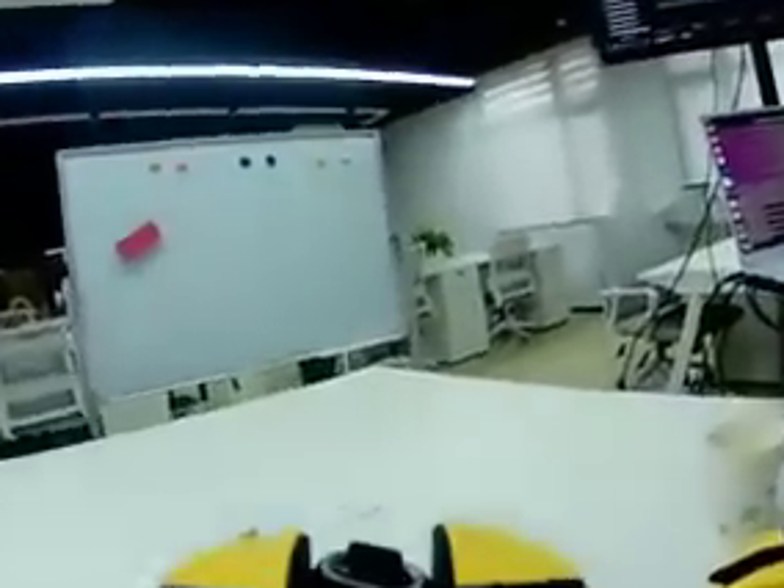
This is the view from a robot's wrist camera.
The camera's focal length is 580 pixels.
- the whiteboard located at 271,266 camera range: 1.47m.
- true width of the whiteboard located at 271,266: 0.58m.
